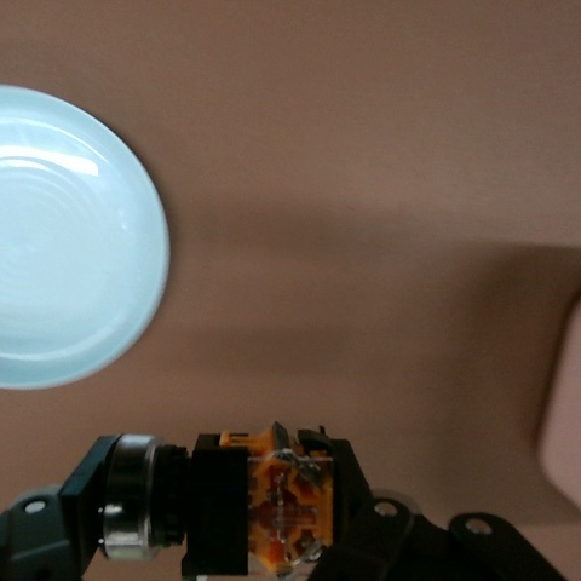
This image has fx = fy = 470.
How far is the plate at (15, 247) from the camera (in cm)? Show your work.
Actual size ≈ 18.7 cm
Edges: (15, 87), (15, 387)
Size in the image = 387 - 87 = 300 px
Depth = focal length * actual size / size in the image = 470 * 18.7 / 300 = 29.3 cm
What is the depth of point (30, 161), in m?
0.288
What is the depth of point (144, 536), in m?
0.124
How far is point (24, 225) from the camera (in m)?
0.296
